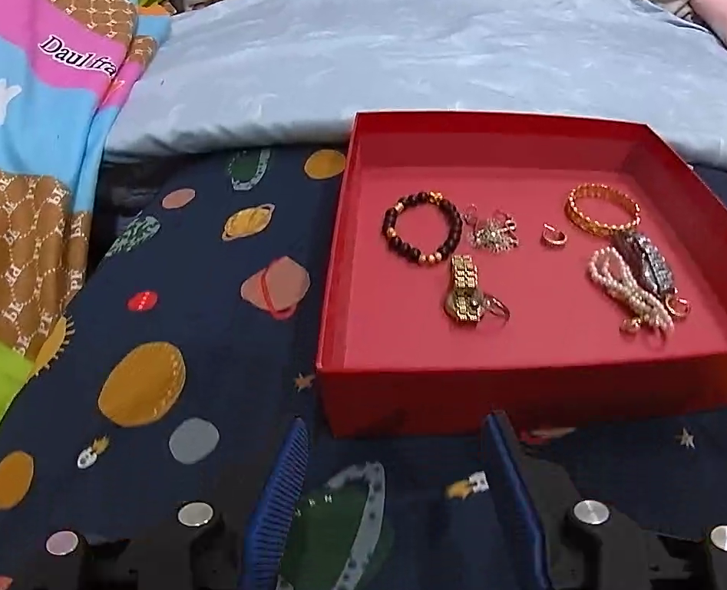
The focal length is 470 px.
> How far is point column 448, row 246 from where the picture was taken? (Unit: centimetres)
Depth: 28.1cm.
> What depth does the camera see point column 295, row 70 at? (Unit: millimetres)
Around 456mm.
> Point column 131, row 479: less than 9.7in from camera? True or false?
true
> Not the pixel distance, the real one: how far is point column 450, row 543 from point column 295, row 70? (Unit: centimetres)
Around 45.7cm.
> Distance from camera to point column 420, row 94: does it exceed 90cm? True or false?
false
